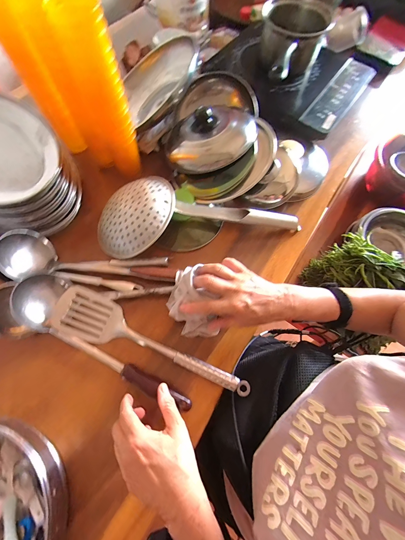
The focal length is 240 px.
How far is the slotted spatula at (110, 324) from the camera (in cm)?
37.7
